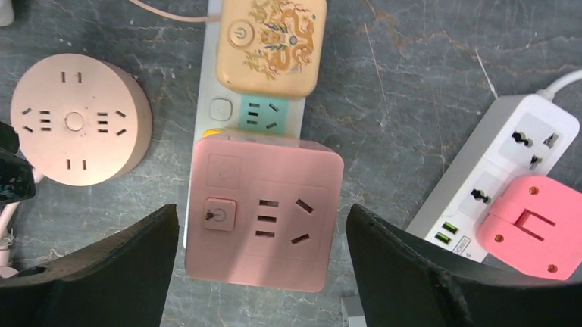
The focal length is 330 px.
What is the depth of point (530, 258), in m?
0.222
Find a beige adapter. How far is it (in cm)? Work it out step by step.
Pixel: (81, 111)
Edges: (59, 55), (104, 180)
Span in pixels = √((104 − 59)² + (180 − 55)²) = 133 px
Real span ≈ 9.8 cm
Distance = focal length × real span ÷ span in pixels = 330 × 9.8 ÷ 133 = 24.3 cm
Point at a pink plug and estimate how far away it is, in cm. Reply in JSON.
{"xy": [533, 229], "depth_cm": 22.2}
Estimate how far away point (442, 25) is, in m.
0.252
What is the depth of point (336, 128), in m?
0.268
